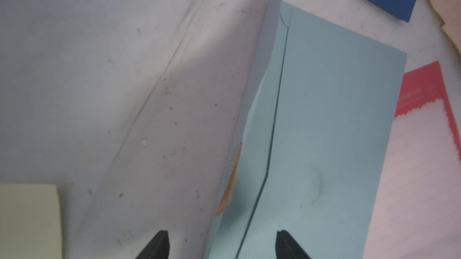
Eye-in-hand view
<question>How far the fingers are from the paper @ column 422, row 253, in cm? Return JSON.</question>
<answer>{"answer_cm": 17.2}</answer>
